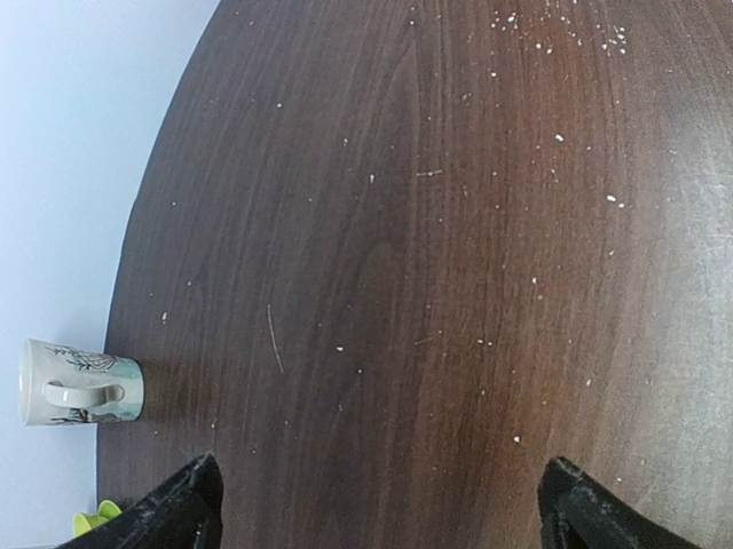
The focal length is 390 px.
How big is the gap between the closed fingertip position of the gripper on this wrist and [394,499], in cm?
14.3

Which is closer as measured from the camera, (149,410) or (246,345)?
(246,345)

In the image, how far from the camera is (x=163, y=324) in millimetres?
374

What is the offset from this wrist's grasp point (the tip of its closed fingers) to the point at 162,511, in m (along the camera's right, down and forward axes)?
(-0.047, -0.005, -0.029)

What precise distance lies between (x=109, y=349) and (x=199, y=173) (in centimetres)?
27.9

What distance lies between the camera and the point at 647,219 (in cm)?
17.2

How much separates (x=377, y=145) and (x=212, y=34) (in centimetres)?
46.8

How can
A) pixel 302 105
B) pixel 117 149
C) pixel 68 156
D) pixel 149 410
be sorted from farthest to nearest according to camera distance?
pixel 117 149
pixel 68 156
pixel 149 410
pixel 302 105

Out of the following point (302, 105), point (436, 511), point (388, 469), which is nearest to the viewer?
point (436, 511)

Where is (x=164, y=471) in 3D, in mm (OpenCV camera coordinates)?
(-223, 196, 332)

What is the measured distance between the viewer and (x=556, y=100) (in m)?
0.21

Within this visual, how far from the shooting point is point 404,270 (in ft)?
0.79

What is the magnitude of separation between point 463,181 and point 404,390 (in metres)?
0.13

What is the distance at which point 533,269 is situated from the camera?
20.1cm

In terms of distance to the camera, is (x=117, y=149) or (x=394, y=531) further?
(x=117, y=149)

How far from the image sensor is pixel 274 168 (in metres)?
0.33

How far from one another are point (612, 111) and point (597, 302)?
0.12m

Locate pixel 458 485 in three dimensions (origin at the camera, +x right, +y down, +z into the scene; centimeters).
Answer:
(4.7, 11.3, 19.6)

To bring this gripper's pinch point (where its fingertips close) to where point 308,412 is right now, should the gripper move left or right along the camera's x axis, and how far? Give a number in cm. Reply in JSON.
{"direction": "left", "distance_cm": 4.8}

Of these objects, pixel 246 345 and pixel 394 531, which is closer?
pixel 394 531

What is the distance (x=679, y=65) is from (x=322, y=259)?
0.29 metres

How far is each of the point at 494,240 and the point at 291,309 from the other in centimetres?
15.3

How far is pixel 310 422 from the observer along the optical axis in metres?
0.25

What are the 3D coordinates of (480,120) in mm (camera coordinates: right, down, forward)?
(69, -111, 235)

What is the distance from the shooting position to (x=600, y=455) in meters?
0.16

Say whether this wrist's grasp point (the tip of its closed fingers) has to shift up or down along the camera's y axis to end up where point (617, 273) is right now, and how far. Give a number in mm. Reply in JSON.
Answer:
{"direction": "up", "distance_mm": 59}

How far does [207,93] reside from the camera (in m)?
0.44
